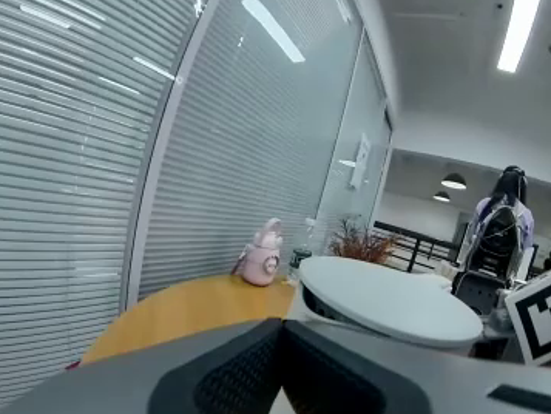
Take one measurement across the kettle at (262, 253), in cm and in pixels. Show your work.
Real size ≈ 19.7 cm
Endpoints: (249, 281), (279, 221)
Size in pixels = √((279 - 249)² + (281 - 221)²) = 67 px
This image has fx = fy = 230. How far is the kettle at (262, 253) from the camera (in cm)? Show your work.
Depth = focal length × real size / size in pixels = 230 × 19.7 / 67 = 67.6 cm
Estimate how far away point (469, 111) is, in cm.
256.1
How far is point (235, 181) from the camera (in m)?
0.808
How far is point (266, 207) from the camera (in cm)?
99.3
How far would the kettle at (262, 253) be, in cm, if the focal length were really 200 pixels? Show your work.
Depth = focal length × real size / size in pixels = 200 × 19.7 / 67 = 58.8 cm
